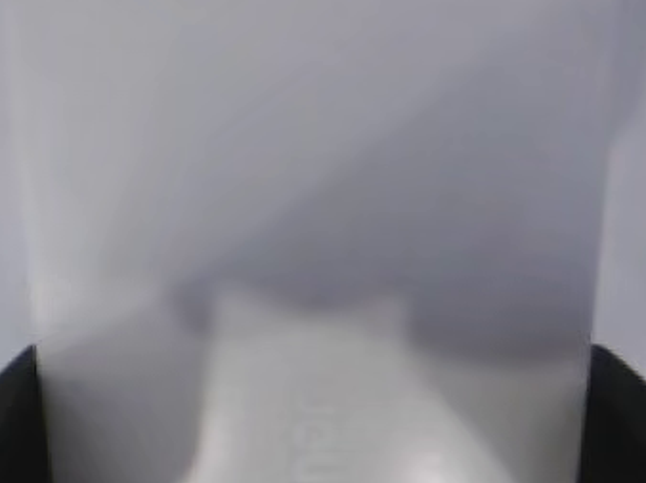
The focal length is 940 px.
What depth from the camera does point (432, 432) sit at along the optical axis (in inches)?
4.13

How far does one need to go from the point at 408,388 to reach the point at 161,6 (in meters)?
0.048

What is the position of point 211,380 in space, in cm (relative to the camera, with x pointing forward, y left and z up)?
(10.2, 1.2, -1.5)

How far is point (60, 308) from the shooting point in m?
0.100

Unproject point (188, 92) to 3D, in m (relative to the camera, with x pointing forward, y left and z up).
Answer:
(0.092, 0.013, 0.015)

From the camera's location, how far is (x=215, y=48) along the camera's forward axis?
0.090 m

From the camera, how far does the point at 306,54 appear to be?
0.297 ft

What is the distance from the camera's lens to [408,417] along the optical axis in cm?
10.4

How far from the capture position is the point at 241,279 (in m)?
0.098

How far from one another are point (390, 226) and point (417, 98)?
0.53 inches

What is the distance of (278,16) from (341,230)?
0.074ft

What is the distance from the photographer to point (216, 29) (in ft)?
0.294

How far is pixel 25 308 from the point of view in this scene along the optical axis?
22.6 centimetres

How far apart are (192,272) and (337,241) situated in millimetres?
15

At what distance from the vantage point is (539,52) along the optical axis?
92mm

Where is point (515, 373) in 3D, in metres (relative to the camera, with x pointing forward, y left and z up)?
(0.103, -0.021, -0.014)

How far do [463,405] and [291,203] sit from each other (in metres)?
0.030

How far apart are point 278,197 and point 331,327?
15 mm
